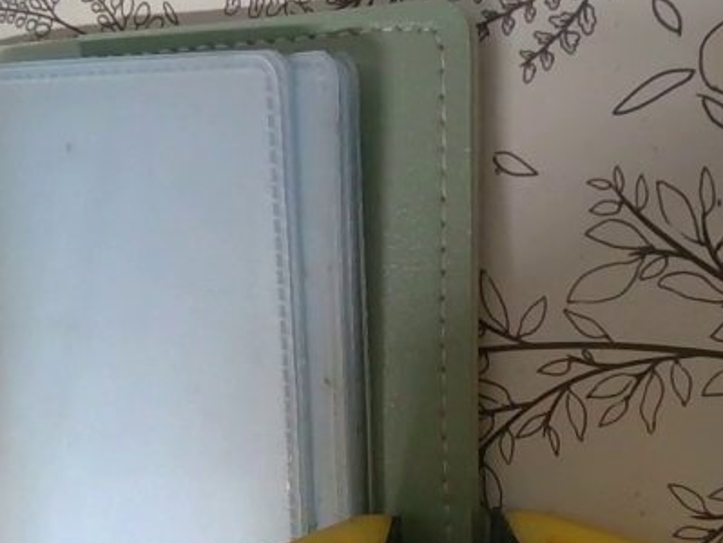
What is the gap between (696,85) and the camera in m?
0.075

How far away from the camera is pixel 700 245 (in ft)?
0.251

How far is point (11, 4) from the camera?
0.117m

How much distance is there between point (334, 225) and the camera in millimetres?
91

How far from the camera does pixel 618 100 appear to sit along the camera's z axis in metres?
0.079

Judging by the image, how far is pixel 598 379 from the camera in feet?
0.274

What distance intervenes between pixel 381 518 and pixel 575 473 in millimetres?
25

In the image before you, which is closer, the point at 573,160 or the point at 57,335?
the point at 573,160

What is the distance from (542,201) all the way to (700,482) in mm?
38

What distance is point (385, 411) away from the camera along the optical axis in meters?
0.094

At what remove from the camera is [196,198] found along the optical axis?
10.0 centimetres

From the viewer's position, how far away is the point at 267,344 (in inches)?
3.83

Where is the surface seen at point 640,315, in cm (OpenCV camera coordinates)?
(3.3, 0.5, 8.0)

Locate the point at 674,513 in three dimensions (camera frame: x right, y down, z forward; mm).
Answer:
(38, 29, 81)

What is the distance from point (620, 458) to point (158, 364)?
6.6 cm

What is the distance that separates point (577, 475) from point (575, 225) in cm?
3.1

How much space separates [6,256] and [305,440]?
59 mm

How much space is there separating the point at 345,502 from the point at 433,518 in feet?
0.040

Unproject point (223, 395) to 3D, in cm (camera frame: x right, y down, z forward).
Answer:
(-1.9, 1.7, 10.2)

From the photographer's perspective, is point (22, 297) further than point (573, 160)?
Yes

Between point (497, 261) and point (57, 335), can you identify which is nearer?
point (497, 261)
